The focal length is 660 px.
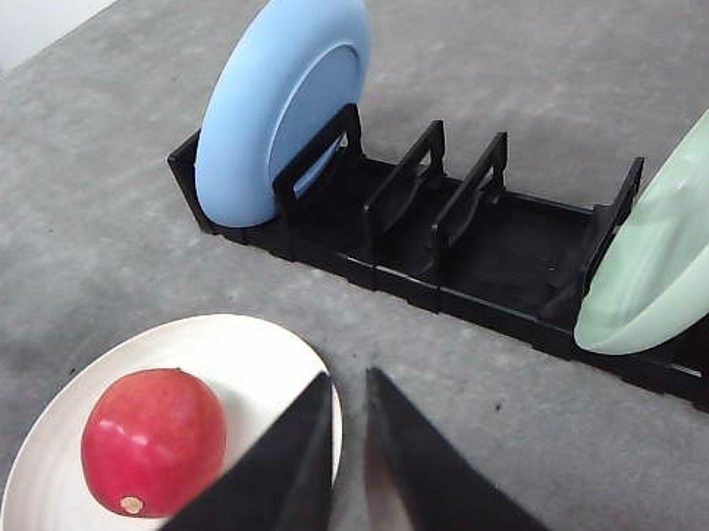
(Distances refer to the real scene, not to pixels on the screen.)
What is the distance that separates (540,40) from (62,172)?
504mm

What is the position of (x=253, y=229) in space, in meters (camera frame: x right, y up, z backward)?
(-0.080, 0.028, -0.522)

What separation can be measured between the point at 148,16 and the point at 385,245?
2.054 feet

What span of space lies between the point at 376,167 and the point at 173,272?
0.19m

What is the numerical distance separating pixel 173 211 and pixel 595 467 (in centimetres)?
40.0

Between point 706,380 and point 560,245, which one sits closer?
point 706,380

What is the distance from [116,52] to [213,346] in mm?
553

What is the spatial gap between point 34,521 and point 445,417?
0.24 metres

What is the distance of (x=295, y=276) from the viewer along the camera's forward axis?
0.51 metres

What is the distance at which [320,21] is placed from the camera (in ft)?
1.37

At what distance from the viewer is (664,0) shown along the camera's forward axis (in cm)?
67.2

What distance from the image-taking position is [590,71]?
61.3 cm

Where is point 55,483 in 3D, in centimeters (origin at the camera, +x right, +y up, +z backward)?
(-18.1, -13.1, -40.7)

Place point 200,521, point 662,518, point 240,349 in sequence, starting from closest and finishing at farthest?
point 200,521
point 662,518
point 240,349

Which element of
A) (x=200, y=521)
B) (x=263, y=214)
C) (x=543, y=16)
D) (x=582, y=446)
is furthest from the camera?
(x=543, y=16)

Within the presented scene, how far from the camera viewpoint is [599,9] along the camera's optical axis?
0.69 m

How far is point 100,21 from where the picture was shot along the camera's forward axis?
0.93 m

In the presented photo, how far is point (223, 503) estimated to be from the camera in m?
0.08

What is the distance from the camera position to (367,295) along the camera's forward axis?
0.48m

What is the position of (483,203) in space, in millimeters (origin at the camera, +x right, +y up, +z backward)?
(96, 47, -493)

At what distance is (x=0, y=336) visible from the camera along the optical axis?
0.52 m

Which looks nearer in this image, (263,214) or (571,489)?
(571,489)

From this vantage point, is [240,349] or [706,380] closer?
[706,380]
